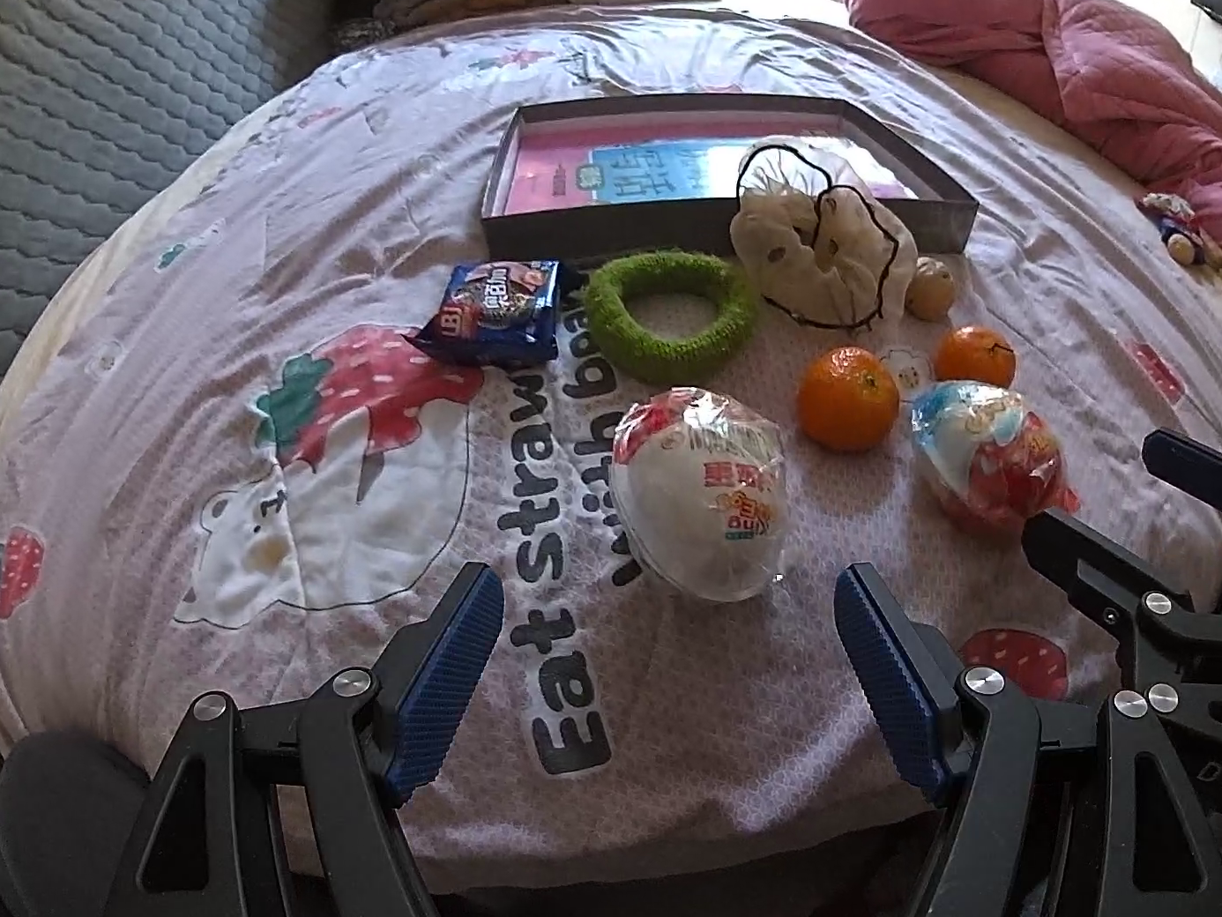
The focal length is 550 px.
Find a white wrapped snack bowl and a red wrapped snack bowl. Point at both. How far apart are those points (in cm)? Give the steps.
White wrapped snack bowl: at (701, 494), depth ≈ 13.8 cm
Red wrapped snack bowl: at (992, 454), depth ≈ 15.6 cm
Offset across the image ≈ 9.7 cm
Depth offset = 15.6 - 13.8 = 1.8 cm
Straight-line distance = √(offset across the image² + depth offset²) = √(9.7² + 1.8²) = 9.9 cm
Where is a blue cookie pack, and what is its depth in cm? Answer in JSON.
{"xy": [498, 313], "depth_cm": 21.4}
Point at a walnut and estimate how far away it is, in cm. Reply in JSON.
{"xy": [930, 287], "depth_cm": 24.4}
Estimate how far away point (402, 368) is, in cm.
22.1
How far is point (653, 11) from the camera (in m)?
0.76
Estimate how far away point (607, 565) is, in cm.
17.4
